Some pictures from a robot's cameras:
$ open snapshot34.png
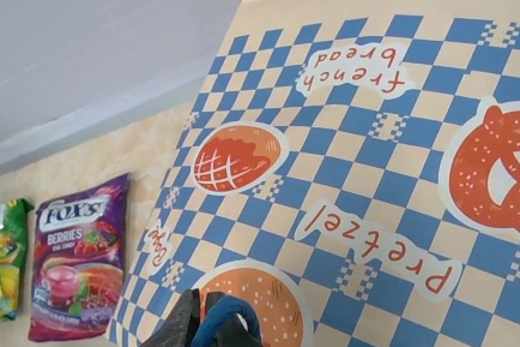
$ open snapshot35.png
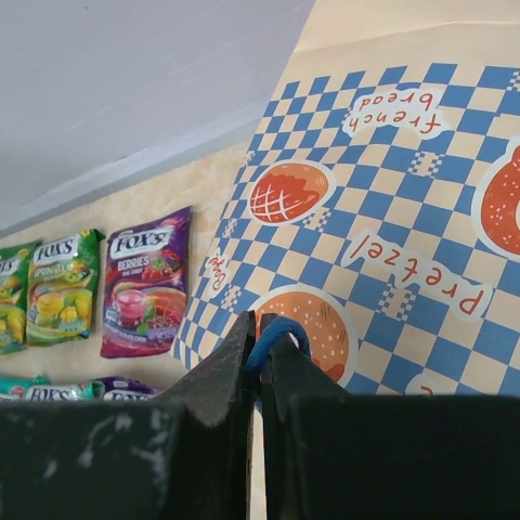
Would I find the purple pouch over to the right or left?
left
